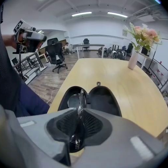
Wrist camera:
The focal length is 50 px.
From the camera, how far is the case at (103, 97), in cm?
15.5 centimetres or so.
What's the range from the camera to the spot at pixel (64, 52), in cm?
About 389.3 centimetres.
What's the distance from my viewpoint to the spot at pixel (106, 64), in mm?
That's 369 millimetres.
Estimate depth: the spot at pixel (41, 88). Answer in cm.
The spot at pixel (41, 88) sits about 126.4 centimetres away.
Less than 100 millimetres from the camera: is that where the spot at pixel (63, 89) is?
no
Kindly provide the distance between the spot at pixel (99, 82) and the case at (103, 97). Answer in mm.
roughly 96 millimetres
